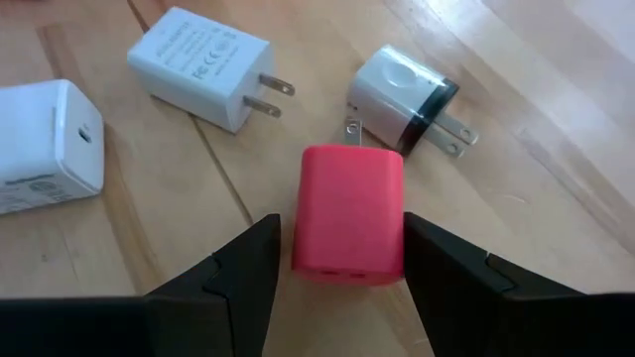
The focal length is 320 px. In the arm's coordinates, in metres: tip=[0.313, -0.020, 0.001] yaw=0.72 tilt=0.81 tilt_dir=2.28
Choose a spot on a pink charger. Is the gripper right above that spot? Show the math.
Pink charger: at (349, 214)
Spot straight below the gripper: (349, 233)
Gap right in the picture ~ -0.001 m
Gap up in the picture ~ 0.001 m
Picture right, in the arm's axes = (cos(yaw), sin(yaw)) = (cos(0.72), sin(0.72)) = (0.752, 0.659)
Picture up, in the arm's axes = (-sin(yaw), cos(yaw)) = (-0.659, 0.752)
Move = gap right * picture right + gap up * picture up = -0.001 * (0.752, 0.659) + 0.001 * (-0.659, 0.752) = (-0.001, 0.000) m
Target = tip + move = (0.313, -0.020) + (-0.001, 0.000) = (0.312, -0.020) m
Distance to move = sqrt((-0.001)**2 + 0.000**2) = 0.001 m
Lined up (within 0.02 m)? 0.001 < 0.02, so yes
